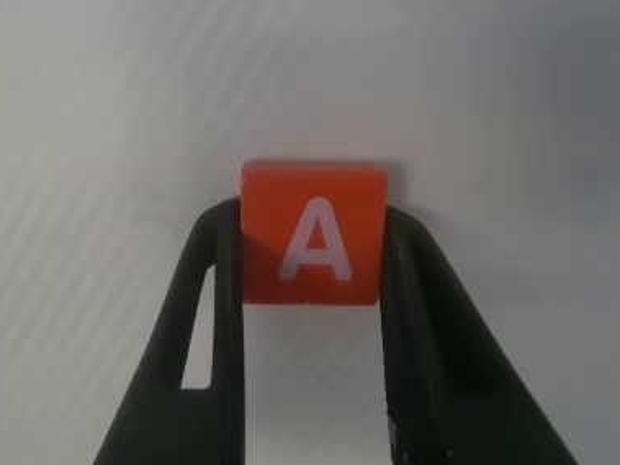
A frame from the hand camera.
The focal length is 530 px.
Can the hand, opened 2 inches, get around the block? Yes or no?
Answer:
Yes.
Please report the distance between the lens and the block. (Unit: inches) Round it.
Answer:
4
